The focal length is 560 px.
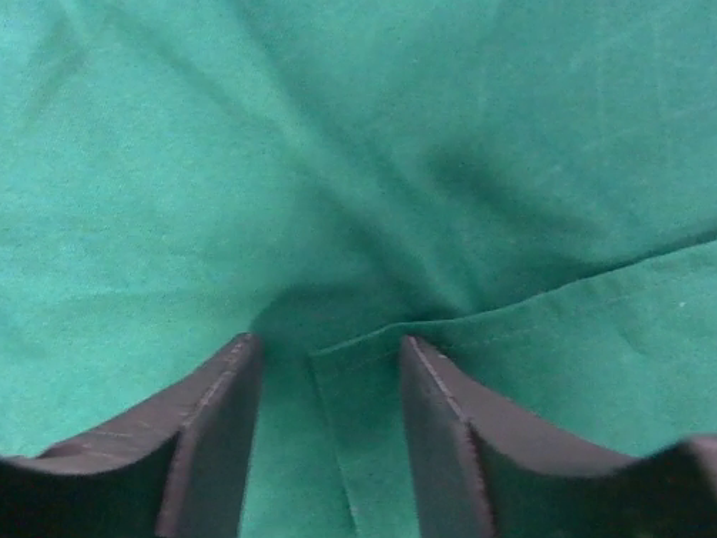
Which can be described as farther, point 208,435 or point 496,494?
point 208,435

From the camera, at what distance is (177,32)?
135 millimetres

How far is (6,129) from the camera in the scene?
137 millimetres

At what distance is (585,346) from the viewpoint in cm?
14.8

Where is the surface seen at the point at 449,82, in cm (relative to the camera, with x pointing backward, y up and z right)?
(-13.8, 4.6, 2.2)

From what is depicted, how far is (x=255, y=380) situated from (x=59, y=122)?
8.2 centimetres

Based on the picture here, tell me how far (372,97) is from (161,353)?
85 millimetres

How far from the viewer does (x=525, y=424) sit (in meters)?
0.085

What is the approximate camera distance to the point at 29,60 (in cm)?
13.5

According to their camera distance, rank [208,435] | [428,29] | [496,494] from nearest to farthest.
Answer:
[496,494]
[208,435]
[428,29]

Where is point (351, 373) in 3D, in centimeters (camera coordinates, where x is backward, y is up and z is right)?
(-14.7, -2.7, -0.2)

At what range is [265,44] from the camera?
0.446 ft

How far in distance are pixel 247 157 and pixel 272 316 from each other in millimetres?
41

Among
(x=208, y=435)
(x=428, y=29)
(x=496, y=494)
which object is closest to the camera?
(x=496, y=494)

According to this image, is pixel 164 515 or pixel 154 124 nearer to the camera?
pixel 164 515

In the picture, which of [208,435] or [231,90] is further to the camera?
[231,90]

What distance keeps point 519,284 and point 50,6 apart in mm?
136

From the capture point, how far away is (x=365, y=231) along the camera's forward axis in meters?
0.142

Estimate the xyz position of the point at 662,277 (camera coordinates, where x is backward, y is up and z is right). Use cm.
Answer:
(-14.6, -0.2, 7.7)

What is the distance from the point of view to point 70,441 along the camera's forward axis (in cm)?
7.7

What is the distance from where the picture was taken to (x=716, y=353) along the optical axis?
0.490ft

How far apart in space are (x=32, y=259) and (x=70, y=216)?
0.051ft

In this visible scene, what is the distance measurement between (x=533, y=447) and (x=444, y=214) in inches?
3.03
